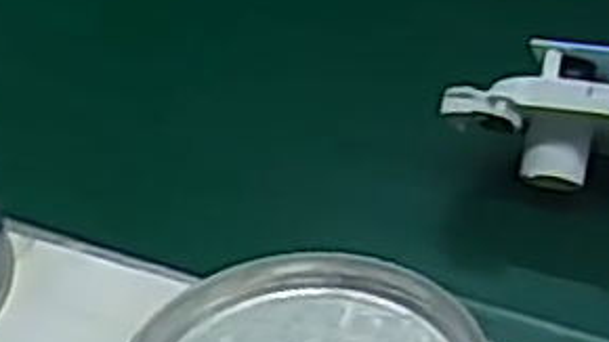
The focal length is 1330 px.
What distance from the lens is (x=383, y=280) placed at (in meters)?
0.506

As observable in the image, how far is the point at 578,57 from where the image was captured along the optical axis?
543 mm

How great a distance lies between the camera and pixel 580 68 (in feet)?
1.782

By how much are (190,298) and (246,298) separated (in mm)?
22

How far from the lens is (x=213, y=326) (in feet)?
1.639

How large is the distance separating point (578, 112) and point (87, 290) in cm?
20.3

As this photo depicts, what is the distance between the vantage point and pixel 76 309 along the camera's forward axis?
506mm

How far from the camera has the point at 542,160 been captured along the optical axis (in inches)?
21.27

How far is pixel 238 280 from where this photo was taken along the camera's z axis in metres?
0.510

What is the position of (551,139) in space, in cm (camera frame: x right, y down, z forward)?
(10.1, -1.3, 54.0)

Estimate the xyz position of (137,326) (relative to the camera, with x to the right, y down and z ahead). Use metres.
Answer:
(-0.061, 0.057, 0.489)

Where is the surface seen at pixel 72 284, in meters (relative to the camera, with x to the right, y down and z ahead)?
(-0.089, 0.044, 0.518)

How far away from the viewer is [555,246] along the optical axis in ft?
1.932

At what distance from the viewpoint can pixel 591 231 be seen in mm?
583

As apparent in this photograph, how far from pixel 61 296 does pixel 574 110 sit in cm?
21.2
